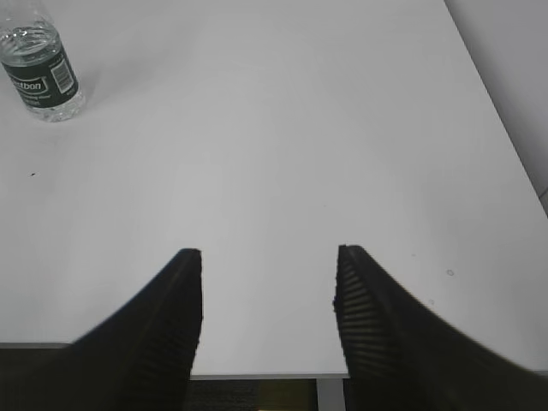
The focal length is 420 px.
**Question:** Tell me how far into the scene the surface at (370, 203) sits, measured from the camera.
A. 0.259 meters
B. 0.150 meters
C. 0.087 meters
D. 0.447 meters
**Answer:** D

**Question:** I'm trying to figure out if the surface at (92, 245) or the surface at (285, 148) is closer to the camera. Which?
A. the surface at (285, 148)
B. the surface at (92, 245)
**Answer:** B

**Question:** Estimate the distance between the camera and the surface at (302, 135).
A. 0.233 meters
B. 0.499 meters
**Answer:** B

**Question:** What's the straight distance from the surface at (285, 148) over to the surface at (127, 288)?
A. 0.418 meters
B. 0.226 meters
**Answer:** B

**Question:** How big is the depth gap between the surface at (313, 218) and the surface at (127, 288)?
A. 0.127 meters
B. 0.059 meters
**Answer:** B

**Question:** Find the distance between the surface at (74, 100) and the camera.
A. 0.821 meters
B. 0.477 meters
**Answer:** B

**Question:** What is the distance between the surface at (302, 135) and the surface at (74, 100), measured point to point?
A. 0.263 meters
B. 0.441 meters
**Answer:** A

